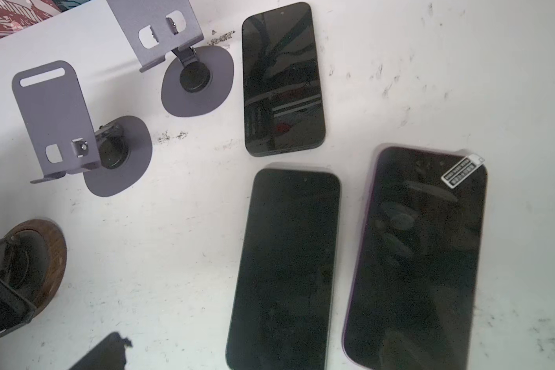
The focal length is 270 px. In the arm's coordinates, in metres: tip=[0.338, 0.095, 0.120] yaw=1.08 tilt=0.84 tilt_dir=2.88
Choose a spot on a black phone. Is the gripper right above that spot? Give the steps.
Black phone: pixel (413, 287)
Spot straight below the gripper: (289, 320)
Gap right in the image ≈ 0.084 m
Gap up in the image ≈ 0.020 m
Image right, in the arm's axes = (cos(yaw), sin(yaw)) = (cos(1.08), sin(1.08)) = (0.471, 0.882)
Image up, in the arm's axes = (-sin(yaw), cos(yaw)) = (-0.882, 0.471)
Move = gap right × image right + gap up × image up = 0.084 × (0.471, 0.882) + 0.020 × (-0.882, 0.471) = (0.022, 0.084) m
Target = tip + move = (0.338, 0.095) + (0.022, 0.084) = (0.360, 0.179) m
Length of the move = √(0.022² + 0.084²) = 0.087 m
Lined up (within 0.02 m)? 0.087 ≥ 0.02, so no
